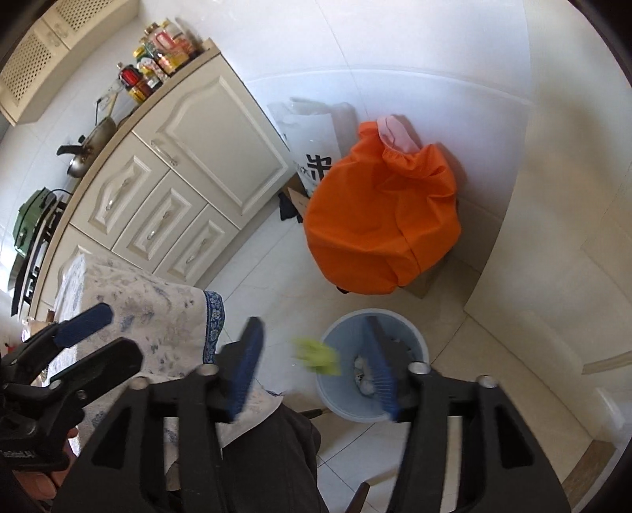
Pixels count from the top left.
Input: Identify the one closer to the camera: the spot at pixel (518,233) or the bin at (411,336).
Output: The spot at pixel (518,233).
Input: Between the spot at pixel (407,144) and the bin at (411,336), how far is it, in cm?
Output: 39.3 cm.
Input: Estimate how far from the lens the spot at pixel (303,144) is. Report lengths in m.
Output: 0.602 m.
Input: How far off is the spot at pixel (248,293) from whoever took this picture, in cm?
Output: 102.1 cm.
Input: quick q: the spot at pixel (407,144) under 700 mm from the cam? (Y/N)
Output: Y.
